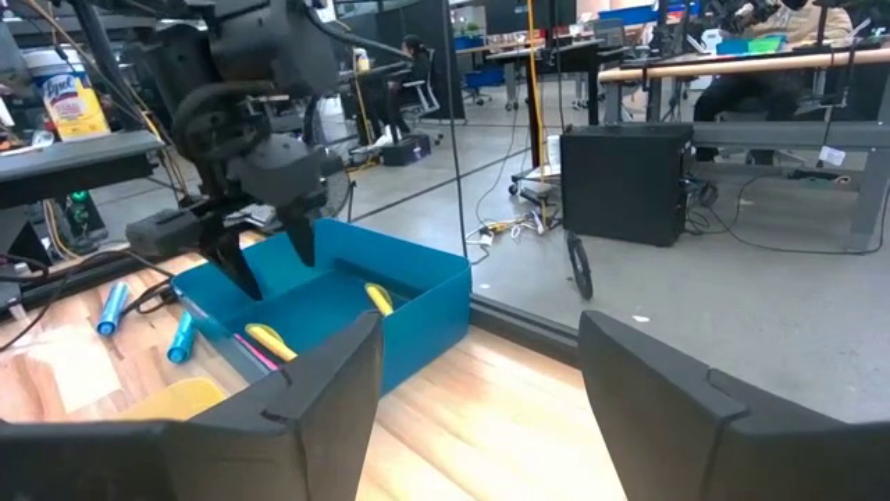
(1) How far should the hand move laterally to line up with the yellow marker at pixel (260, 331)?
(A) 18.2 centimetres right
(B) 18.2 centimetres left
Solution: B
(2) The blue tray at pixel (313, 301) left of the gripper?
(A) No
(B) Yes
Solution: B
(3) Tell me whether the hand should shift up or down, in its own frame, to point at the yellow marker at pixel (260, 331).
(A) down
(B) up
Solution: A
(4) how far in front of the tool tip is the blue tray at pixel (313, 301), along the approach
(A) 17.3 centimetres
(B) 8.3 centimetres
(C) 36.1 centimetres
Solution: C
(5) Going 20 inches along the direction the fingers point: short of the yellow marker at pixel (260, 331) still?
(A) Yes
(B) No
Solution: B
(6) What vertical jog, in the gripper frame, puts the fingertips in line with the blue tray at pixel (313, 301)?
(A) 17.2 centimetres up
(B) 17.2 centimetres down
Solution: B
